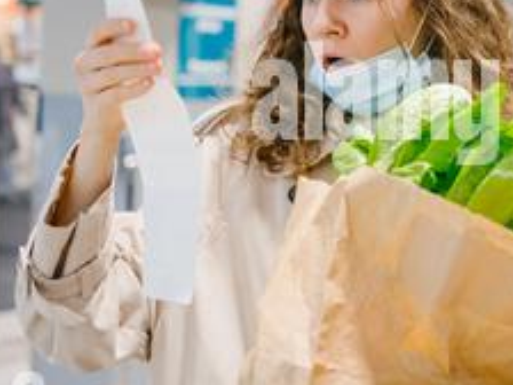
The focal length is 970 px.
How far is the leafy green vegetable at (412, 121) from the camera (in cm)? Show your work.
Edges: (376, 144), (471, 94)
Physical span ≈ 7.3 cm
Apparent span = √((471 - 376)² + (144 - 94)²) = 107 px
Depth = focal length × physical span / apparent span = 970 × 7.3 / 107 = 66.2 cm
